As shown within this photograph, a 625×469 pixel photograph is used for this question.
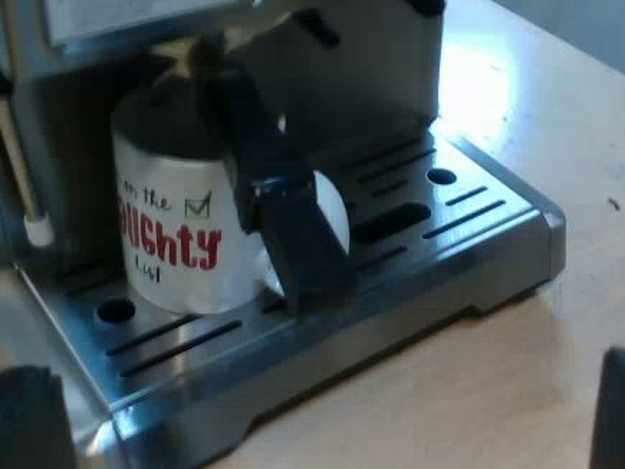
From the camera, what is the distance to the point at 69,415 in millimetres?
388

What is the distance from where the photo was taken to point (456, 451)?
452 mm

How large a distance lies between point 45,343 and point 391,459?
18.1 centimetres

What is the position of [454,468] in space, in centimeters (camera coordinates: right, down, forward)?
(7.2, 11.8, 44.4)

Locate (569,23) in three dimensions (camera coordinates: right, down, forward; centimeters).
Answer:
(41.4, -34.0, 141.0)

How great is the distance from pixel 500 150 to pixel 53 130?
370 millimetres

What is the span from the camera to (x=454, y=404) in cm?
47.5

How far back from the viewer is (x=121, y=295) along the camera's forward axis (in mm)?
440

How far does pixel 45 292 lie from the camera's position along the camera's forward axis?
43.9 centimetres

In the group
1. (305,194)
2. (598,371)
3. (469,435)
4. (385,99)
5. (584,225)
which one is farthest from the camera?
(584,225)

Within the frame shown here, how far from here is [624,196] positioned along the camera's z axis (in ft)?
2.083

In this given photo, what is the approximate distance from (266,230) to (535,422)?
24.9cm

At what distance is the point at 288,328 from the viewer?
0.434 metres

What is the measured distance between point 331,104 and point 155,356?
19.7cm

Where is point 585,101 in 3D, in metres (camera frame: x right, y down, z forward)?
(0.229, -0.112, 0.735)

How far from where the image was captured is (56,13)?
270mm

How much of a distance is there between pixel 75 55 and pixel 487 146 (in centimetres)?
44.5

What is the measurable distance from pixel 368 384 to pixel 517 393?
0.083 metres

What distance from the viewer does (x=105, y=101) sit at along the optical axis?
424 millimetres

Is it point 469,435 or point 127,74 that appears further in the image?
point 469,435

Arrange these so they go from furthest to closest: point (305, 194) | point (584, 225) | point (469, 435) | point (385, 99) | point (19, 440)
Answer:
point (584, 225) → point (385, 99) → point (469, 435) → point (305, 194) → point (19, 440)

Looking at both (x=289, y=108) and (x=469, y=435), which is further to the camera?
(x=289, y=108)

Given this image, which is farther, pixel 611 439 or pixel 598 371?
pixel 598 371
